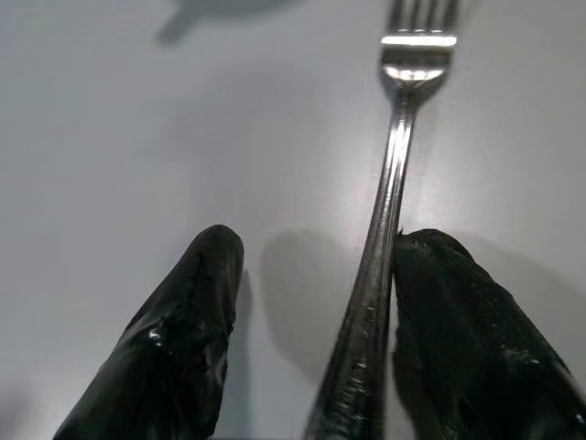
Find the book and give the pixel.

No book in view.

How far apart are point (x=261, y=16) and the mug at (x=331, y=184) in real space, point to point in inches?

No mug visible.

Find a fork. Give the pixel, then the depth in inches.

(x=393, y=175), 4.3 in

